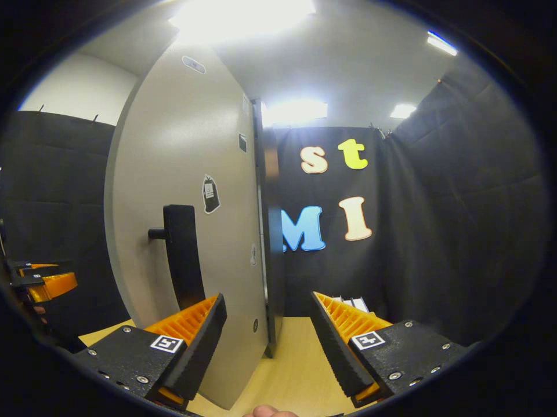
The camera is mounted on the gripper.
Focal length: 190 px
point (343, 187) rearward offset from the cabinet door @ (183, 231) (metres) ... 1.037
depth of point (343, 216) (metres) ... 1.089
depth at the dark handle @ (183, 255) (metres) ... 0.123
